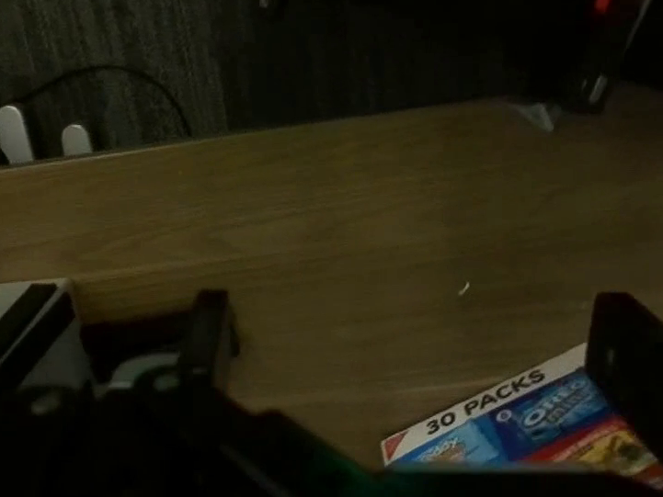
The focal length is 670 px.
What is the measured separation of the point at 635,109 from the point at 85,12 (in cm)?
97.6

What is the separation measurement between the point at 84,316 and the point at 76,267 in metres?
0.06

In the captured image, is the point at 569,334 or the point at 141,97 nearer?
the point at 569,334

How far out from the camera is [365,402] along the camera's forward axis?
73.3 centimetres

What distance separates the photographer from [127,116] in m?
1.27

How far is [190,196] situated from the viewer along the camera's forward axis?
643mm

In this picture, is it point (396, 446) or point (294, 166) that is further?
point (396, 446)

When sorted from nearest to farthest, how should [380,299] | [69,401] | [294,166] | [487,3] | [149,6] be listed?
1. [69,401]
2. [487,3]
3. [294,166]
4. [380,299]
5. [149,6]

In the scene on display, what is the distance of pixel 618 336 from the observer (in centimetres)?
15.2

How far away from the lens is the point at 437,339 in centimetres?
70.2

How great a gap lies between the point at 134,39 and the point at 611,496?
1260 millimetres

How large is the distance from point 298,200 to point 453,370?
0.24m

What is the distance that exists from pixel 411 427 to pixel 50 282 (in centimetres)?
40.9

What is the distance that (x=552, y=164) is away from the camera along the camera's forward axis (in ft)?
2.07

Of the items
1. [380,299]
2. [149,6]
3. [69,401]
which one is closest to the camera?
[69,401]

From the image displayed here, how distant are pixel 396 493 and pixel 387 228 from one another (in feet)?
1.90

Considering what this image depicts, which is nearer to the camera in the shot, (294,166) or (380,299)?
(294,166)

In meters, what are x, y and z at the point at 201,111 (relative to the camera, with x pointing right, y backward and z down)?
(-0.249, -1.268, -0.263)

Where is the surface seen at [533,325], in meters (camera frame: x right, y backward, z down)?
(0.201, -0.695, 0.077)

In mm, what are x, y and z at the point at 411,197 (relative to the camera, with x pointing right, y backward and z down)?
(75, -644, -49)

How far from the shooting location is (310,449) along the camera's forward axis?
9.2cm

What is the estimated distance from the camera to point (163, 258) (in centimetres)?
66.8

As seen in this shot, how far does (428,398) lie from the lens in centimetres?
72.9
